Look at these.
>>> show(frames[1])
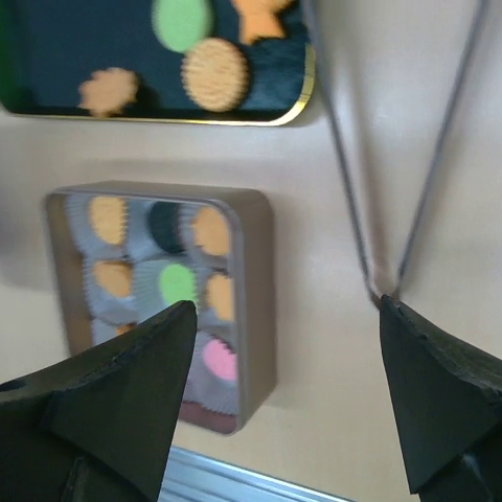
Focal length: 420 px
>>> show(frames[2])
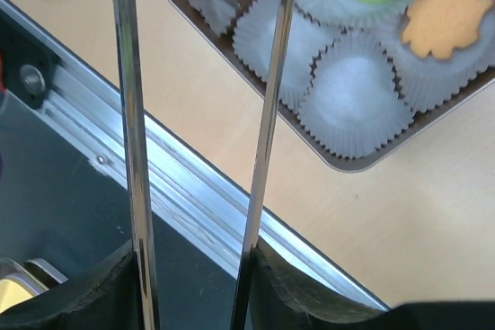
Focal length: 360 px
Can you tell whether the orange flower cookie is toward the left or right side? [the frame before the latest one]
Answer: left
